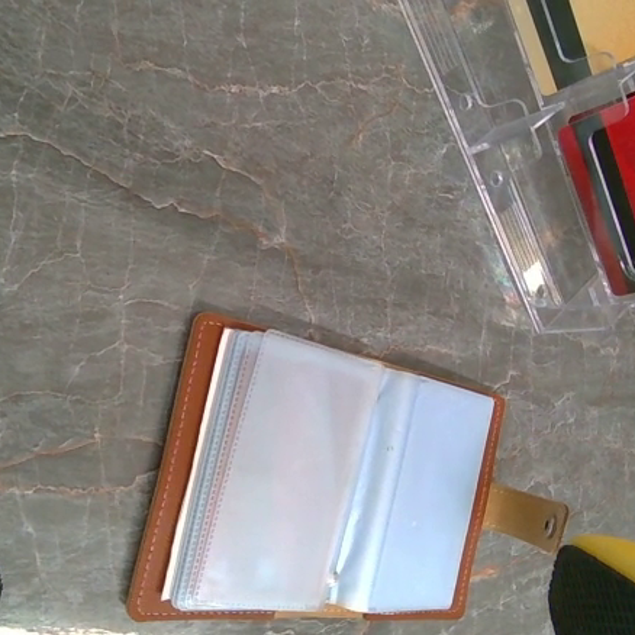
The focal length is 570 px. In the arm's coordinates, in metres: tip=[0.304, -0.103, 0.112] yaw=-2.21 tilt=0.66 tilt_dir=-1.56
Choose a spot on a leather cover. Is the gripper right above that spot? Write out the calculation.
Leather cover: pixel (147, 608)
Where the gripper would land: (108, 440)
Error right in the image ≈ 0.010 m
Error up in the image ≈ -0.056 m
Image right, in the arm's axes = (cos(yaw), sin(yaw)) = (cos(-2.21), sin(-2.21)) = (-0.597, -0.803)
Image up, in the arm's axes = (-sin(yaw), cos(yaw)) = (0.803, -0.597)
Move = error right * image right + error up * image up = 0.010 * (-0.597, -0.803) + (-0.056) * (0.803, -0.597) = (-0.051, 0.025) m
Goal = tip + move = (0.304, -0.103) + (-0.051, 0.025) = (0.253, -0.078) m
Distance to move = sqrt((-0.051)^2 + 0.025^2) = 0.057 m
Lined up (within 0.02 m)? 0.057 >= 0.02, so no
